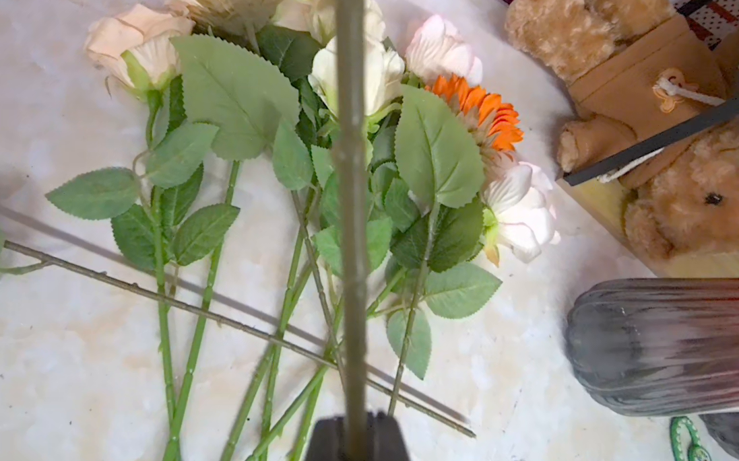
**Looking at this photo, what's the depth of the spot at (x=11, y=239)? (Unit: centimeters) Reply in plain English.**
The spot at (x=11, y=239) sits 27cm from the camera.

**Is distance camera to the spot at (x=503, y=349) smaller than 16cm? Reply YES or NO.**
NO

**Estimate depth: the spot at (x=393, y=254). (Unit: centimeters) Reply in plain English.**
The depth of the spot at (x=393, y=254) is 37cm.

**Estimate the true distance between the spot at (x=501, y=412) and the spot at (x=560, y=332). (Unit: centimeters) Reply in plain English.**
The actual distance between the spot at (x=501, y=412) and the spot at (x=560, y=332) is close to 9cm.

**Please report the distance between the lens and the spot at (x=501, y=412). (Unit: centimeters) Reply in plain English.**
Looking through the camera, the spot at (x=501, y=412) is about 38cm away.

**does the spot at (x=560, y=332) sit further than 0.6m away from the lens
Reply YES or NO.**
NO

